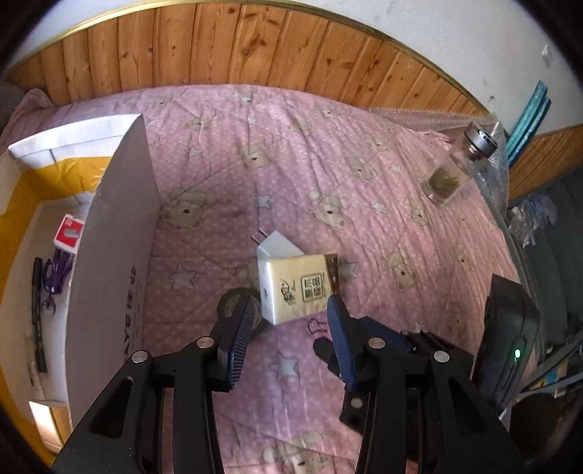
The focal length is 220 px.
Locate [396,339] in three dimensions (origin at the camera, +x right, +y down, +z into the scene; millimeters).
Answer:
(95, 85, 167)

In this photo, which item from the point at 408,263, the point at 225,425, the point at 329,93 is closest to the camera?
the point at 225,425

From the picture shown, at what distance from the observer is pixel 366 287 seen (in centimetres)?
24.3

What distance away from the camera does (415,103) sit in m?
0.476

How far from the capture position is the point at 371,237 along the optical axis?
0.283 metres

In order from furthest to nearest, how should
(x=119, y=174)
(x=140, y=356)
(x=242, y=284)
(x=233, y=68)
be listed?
(x=233, y=68)
(x=242, y=284)
(x=119, y=174)
(x=140, y=356)

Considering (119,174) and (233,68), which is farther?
(233,68)

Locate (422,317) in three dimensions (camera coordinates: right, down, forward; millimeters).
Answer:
(173, 97, 241)

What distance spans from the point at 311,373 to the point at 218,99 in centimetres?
47.2

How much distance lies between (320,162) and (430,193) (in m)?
0.242

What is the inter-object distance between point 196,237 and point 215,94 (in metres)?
0.332

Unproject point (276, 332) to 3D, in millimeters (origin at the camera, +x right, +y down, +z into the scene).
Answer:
(-11, 83, 197)

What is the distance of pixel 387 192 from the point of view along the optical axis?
1.127 feet

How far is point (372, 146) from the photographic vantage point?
0.407 metres

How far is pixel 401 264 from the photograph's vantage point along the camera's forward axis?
0.275m

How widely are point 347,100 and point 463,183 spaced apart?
0.346 metres

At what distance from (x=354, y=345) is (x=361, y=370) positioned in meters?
0.011

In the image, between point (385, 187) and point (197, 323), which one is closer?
point (197, 323)

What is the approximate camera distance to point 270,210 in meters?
0.263

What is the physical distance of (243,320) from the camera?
3.77 inches

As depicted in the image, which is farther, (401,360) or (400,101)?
(400,101)

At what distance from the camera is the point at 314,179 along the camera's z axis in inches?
12.01

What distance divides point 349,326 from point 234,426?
0.153 metres
